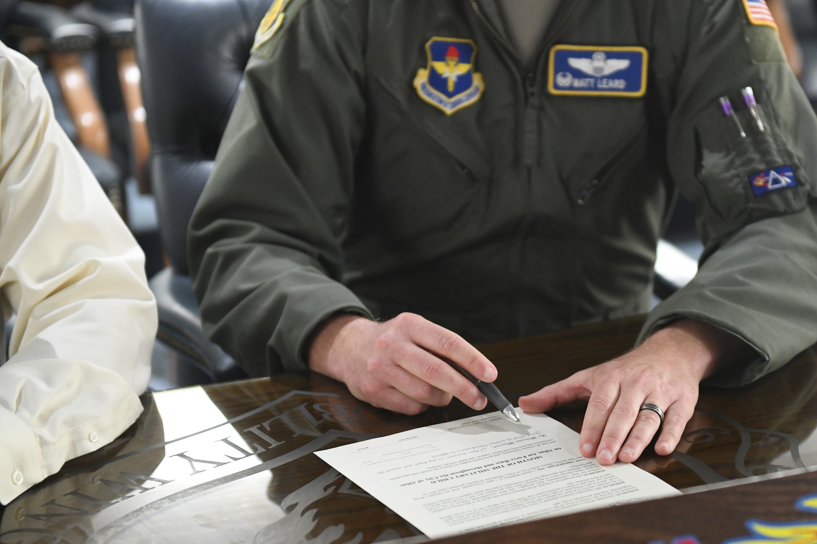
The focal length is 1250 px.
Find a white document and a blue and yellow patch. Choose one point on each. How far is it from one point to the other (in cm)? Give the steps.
White document: at (487, 474), depth ≈ 92.3 cm
Blue and yellow patch: at (598, 71), depth ≈ 136.9 cm
Offset in the image plane ≈ 40.1 cm
Depth offset = 136.9 - 92.3 = 44.6 cm
Straight-line distance = sqrt(offset in the image plane^2 + depth offset^2) = sqrt(40.1^2 + 44.6^2) = 60.0 cm
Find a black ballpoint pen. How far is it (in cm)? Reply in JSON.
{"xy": [492, 395], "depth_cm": 102.1}
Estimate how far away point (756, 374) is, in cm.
109.0
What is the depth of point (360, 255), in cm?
148.0
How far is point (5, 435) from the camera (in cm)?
92.0
